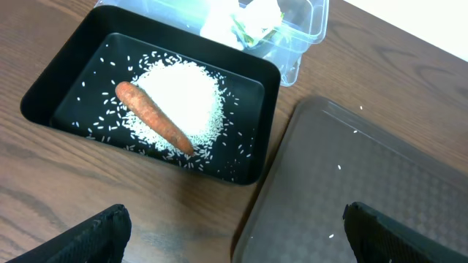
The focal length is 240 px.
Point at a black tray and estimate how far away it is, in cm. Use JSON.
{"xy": [115, 33], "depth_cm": 35.5}
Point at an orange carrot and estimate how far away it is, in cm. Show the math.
Location: (132, 96)
Opposite edges: (119, 83), (193, 153)
Size in the image = sqrt((193 - 119)**2 + (153 - 83)**2) = 102 px
True size ~ 12.7 cm
Distance from the camera = focal length * true size / size in the image = 240 * 12.7 / 102 = 29.9 cm
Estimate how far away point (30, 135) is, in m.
0.28
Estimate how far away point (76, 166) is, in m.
0.27
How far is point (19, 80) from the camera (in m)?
0.30
